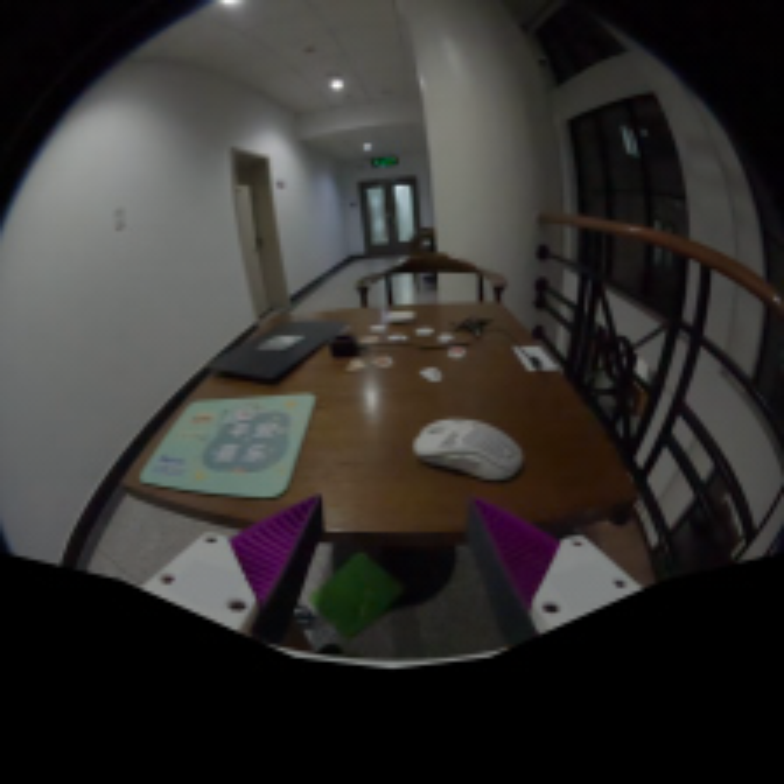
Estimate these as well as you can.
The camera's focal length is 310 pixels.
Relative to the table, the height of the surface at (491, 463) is 2.1cm.
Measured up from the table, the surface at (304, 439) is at 0.0cm.
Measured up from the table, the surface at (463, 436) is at 3.6cm.
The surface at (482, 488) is 0.0cm above the table.
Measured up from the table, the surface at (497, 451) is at 2.7cm.
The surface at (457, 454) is 2.6cm above the table.
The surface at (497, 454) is 2.6cm above the table.
